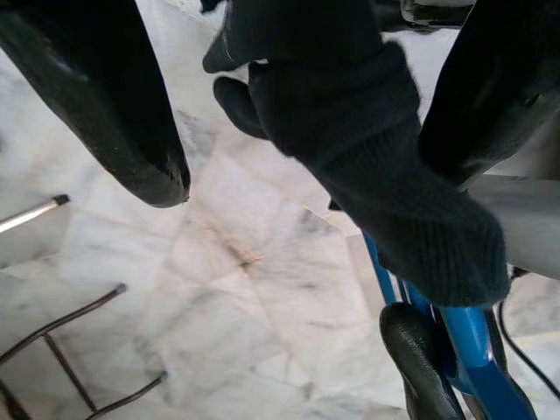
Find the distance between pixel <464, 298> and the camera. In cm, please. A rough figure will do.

6 centimetres

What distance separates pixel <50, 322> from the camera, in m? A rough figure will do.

0.89 metres

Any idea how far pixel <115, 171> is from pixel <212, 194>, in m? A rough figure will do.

0.80 metres

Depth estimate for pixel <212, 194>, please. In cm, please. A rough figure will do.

86 centimetres

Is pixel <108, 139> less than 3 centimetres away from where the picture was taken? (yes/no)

no

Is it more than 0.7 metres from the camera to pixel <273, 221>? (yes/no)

yes

